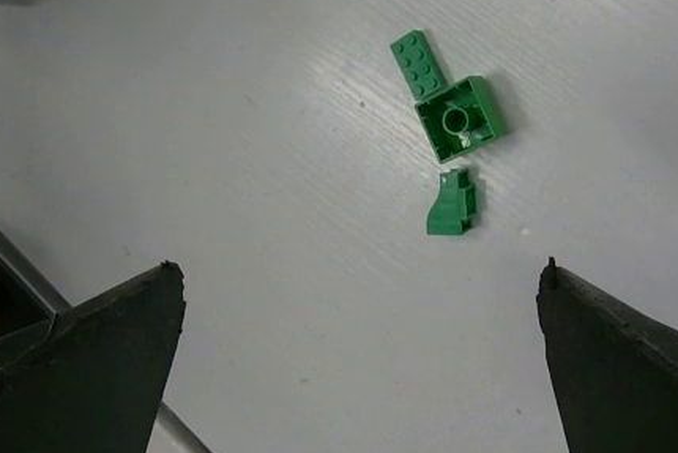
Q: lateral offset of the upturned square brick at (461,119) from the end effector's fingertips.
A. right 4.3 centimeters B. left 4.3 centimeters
A. right 4.3 centimeters
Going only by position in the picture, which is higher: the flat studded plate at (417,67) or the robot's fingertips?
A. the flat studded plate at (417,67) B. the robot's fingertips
A. the flat studded plate at (417,67)
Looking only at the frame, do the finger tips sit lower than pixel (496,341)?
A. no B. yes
A. no
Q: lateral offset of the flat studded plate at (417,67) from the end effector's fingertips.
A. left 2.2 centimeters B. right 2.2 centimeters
B. right 2.2 centimeters
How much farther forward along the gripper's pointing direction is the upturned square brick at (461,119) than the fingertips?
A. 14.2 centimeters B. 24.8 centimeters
A. 14.2 centimeters
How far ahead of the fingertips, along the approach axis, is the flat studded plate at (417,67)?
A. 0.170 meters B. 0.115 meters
A. 0.170 meters
